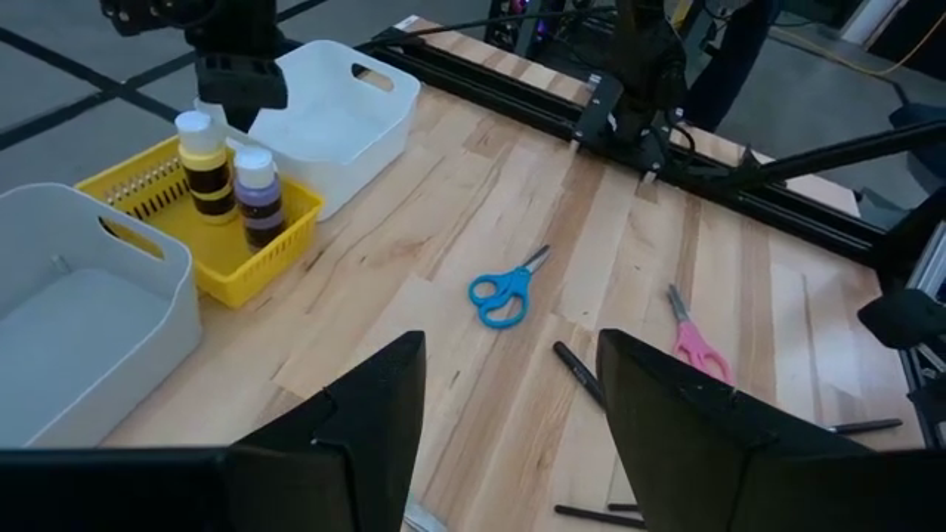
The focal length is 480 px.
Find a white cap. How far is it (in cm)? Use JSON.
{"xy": [254, 157], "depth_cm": 35.3}
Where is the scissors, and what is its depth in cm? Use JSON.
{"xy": [510, 282], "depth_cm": 45.4}
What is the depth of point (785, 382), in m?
0.45
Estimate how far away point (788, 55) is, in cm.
365.0
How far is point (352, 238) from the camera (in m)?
0.46
